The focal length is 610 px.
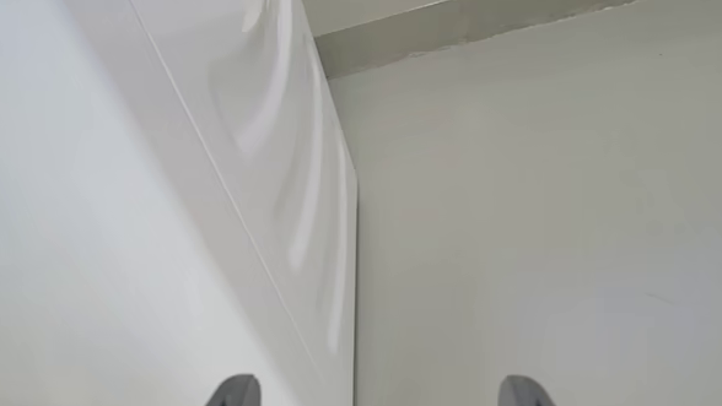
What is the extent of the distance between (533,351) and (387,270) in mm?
183

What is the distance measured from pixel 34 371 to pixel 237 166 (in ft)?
0.55

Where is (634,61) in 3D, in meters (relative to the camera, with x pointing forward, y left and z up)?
(0.826, -0.356, 0.181)

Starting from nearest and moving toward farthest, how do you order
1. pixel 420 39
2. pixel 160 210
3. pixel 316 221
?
pixel 160 210, pixel 316 221, pixel 420 39

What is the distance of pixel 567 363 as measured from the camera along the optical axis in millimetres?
481

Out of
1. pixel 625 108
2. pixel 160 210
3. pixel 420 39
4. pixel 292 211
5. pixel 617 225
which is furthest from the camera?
pixel 420 39

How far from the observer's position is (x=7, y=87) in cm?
23.7

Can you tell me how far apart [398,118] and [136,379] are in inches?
23.70

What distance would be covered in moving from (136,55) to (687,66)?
2.378 feet

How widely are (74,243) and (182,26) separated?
0.12 meters

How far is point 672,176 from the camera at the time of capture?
0.63m

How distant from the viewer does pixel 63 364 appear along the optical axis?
1.107 ft

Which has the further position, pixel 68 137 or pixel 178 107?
pixel 178 107

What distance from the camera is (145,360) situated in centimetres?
33.3

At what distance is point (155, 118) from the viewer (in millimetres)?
266

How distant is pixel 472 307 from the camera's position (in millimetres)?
559

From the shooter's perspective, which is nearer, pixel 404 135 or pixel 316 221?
pixel 316 221

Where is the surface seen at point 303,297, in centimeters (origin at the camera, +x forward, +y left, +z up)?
(41.9, 4.0, -6.7)

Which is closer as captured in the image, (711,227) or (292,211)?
(292,211)

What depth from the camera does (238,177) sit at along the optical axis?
34.4 centimetres

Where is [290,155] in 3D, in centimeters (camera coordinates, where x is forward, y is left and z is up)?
(46.1, 5.3, 3.4)

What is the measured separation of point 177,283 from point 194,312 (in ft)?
0.07

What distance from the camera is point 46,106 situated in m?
0.24
